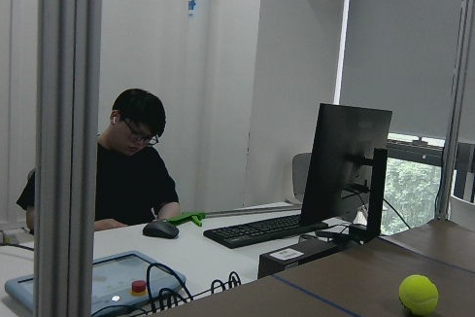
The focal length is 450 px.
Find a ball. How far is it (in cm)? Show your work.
Location: (419, 295)
Opposite edges: (419, 274), (419, 315)
Size in pixels = 315 - 274 = 41 px
Actual size: about 6.8 cm
Depth = focal length * actual size / size in pixels = 450 * 6.8 / 41 = 74.6 cm
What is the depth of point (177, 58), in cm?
276.6
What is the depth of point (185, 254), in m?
1.22
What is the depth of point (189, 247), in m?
1.28
